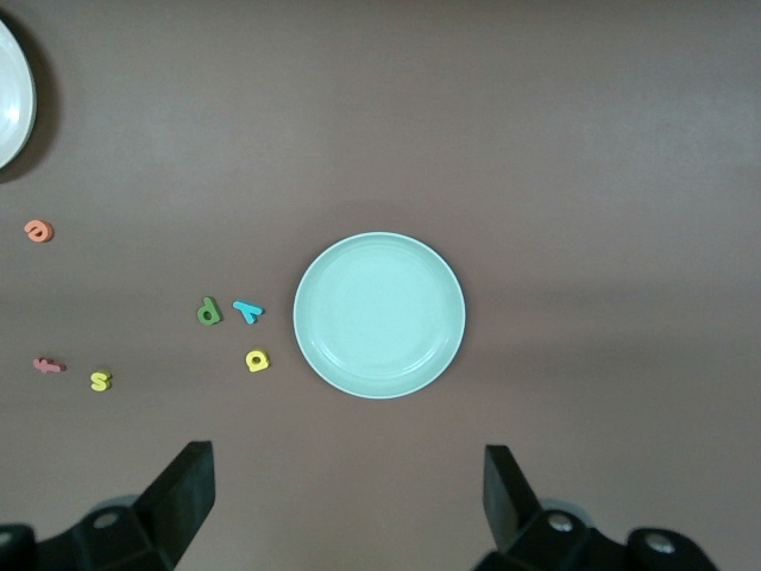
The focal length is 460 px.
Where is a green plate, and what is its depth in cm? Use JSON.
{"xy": [379, 313], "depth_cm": 55.2}
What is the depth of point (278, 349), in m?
0.568
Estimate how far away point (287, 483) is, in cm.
60.3
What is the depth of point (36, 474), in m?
0.609
